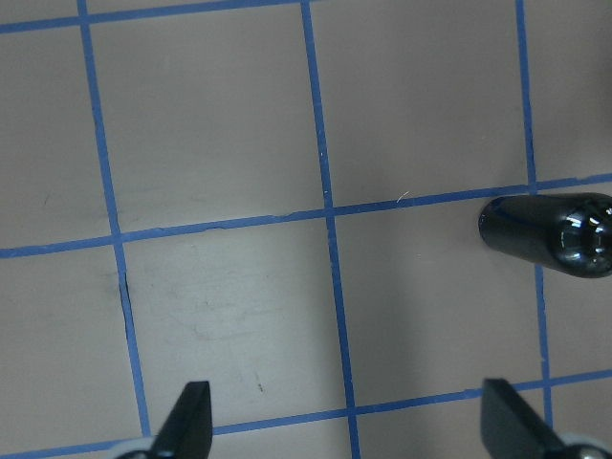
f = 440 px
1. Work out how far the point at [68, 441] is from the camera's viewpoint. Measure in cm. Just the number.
51.0
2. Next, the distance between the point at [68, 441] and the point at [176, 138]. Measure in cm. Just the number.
37.2
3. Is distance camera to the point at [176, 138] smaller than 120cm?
yes
